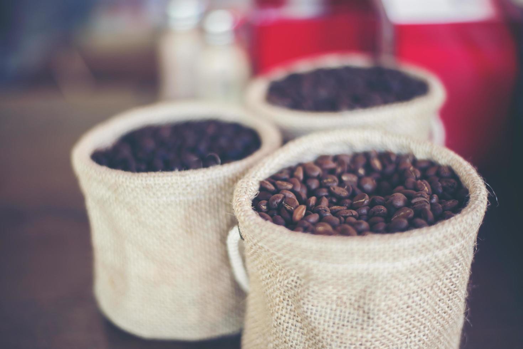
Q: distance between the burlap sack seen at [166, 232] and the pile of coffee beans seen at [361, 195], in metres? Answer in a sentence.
From the burlap sack seen at [166, 232] to the pile of coffee beans seen at [361, 195] it is 0.125 m.
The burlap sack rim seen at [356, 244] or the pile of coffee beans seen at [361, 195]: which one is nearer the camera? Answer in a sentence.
Between the burlap sack rim seen at [356, 244] and the pile of coffee beans seen at [361, 195], the lens is nearest to the burlap sack rim.
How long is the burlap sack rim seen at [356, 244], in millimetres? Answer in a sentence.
Physically, the burlap sack rim seen at [356, 244] is about 132 mm in length.
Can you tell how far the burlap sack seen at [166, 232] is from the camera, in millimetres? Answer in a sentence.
The range from the camera to the burlap sack seen at [166, 232] is 440 mm.
